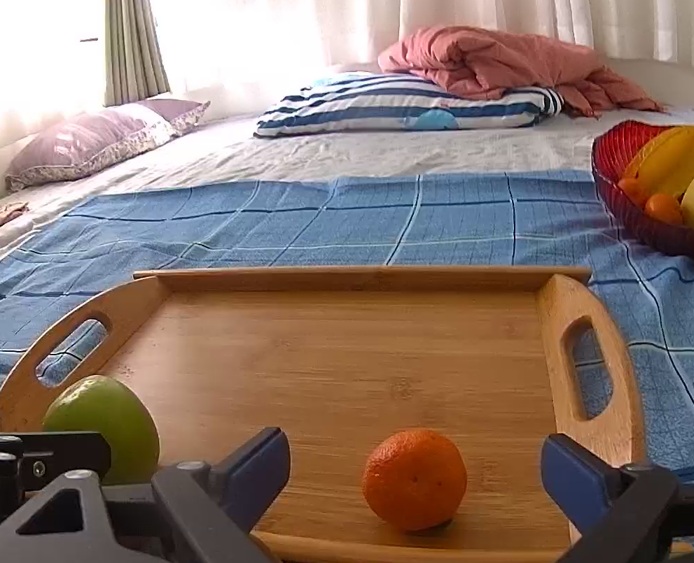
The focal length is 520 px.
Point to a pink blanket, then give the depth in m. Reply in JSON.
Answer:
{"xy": [508, 62], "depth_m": 1.055}

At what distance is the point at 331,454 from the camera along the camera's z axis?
0.244 meters

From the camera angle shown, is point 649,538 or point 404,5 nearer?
point 649,538

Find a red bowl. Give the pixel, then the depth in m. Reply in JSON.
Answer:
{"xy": [686, 195], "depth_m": 0.412}

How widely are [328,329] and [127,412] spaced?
0.162 meters

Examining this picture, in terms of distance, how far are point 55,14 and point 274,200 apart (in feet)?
4.823

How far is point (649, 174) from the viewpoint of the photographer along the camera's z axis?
0.451m

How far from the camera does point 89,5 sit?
1574mm

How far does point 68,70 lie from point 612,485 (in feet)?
6.160

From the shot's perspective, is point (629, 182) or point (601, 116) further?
point (601, 116)

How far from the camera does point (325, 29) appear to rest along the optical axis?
5.258 ft

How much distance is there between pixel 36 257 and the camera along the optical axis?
604 millimetres

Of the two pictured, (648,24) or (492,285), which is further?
(648,24)

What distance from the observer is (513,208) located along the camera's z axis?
54.8cm

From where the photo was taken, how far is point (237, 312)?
0.390 m

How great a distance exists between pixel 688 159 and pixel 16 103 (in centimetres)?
164.3

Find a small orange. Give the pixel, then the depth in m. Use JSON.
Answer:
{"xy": [414, 478], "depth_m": 0.184}

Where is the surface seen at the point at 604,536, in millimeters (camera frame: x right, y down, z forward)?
(36, 37, 62)

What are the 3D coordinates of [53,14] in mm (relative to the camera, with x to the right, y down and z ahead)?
(-1036, -916, 1415)

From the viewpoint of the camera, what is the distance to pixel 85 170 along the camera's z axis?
1.231 metres

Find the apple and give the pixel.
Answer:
(105, 426)
